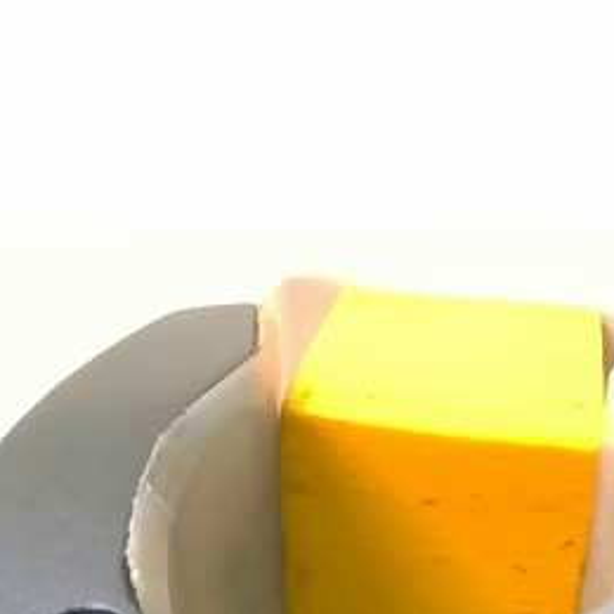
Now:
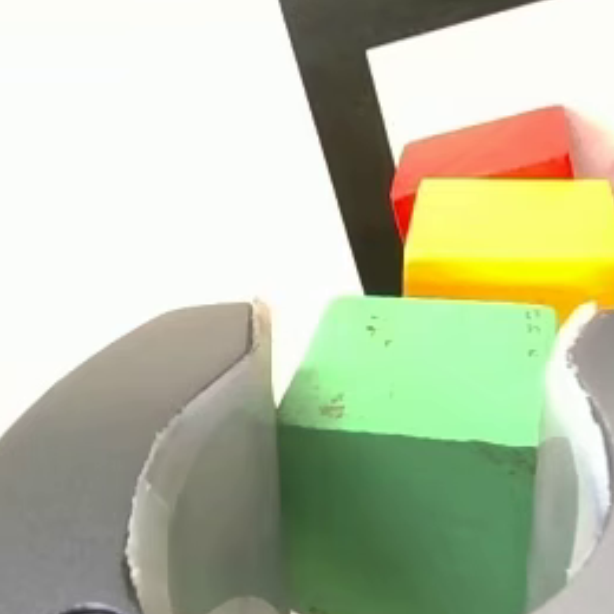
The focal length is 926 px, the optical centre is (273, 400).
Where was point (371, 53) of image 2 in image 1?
out of view
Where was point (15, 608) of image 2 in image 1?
on the gripper
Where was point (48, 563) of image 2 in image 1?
on the gripper
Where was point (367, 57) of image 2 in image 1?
out of view
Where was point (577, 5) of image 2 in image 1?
out of view
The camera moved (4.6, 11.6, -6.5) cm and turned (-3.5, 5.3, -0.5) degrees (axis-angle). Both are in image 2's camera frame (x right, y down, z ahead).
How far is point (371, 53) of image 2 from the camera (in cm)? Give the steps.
Match in image 1: out of view, so can't triangulate
Depth by eye ≈ 23.3 cm
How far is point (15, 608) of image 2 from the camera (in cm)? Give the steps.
Match in image 1: it moves with the camera, so can't triangulate
Depth by eye ≈ 7.5 cm
